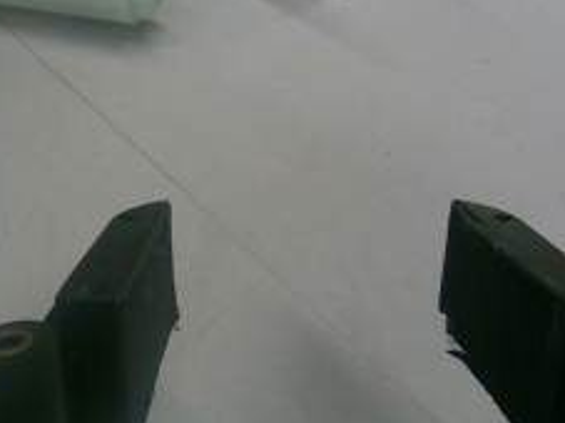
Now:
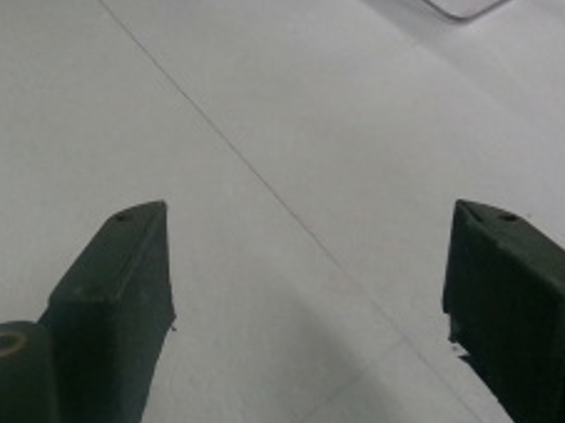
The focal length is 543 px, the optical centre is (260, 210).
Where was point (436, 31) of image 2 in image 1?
[305, 3]
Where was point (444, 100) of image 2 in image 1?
[312, 62]
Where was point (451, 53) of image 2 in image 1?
[319, 21]
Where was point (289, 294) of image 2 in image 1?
hidden
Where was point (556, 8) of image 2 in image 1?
out of view
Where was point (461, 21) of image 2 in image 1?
out of view
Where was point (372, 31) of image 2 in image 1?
[245, 9]
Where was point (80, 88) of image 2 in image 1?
out of view
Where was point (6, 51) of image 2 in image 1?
out of view
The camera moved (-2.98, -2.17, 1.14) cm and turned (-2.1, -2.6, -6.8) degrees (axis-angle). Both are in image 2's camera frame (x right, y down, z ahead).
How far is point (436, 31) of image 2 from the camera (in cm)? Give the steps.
Same point in image 1: (305, 3)
Lens distortion: small
Without the rotation = (305, 3) rotated by (2.1, 2.6, 6.8) degrees = (357, -13)
Parallax in x = 357 - 436 = -79 px
Pixels from centre = 357 - 260 = 97 px
Depth = (focal length * move right - pixels from centre * move ahead) / parallax = (543 * (-2.98) - 97 * 1.14) / (-79) = (-1618.14 - 110.58) / (-79) = -1728.72 / (-79) = 21.9 cm
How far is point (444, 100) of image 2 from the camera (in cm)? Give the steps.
Same point in image 1: (312, 62)
Lens distortion: small
Without the rotation = (312, 62) rotated by (2.1, 2.6, 6.8) degrees = (356, 48)
Parallax in x = 356 - 444 = -88 px
Pixels from centre = 356 - 260 = 96 px
Depth = (focal length * move right - pixels from centre * move ahead) / parallax = (543 * (-2.98) - 96 * 1.14) / (-88) = (-1618.14 - 109.44) / (-88) = -1727.58 / (-88) = 19.6 cm
